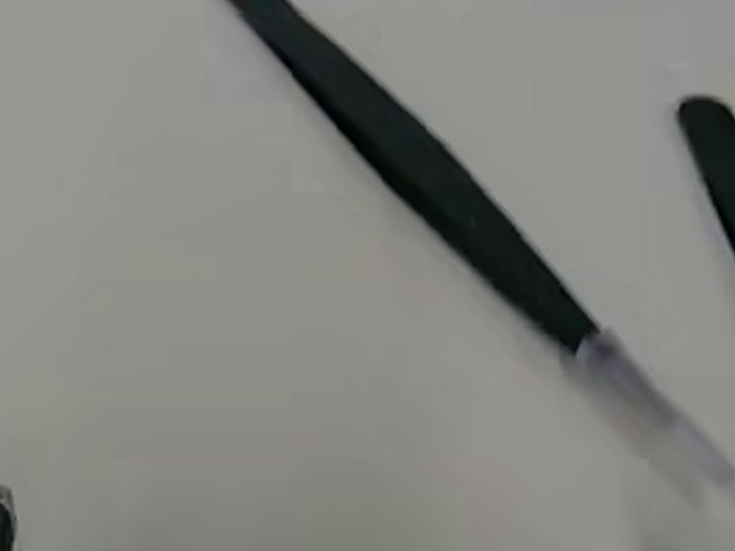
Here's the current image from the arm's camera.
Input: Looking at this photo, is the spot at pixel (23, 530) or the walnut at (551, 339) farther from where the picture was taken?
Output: No walnut in view.
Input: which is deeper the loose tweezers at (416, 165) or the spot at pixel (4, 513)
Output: loose tweezers at (416, 165)
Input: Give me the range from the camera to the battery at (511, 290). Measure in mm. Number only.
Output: Not in the image.
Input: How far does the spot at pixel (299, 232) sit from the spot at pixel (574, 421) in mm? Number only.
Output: 45
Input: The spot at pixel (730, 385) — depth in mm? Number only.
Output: 135
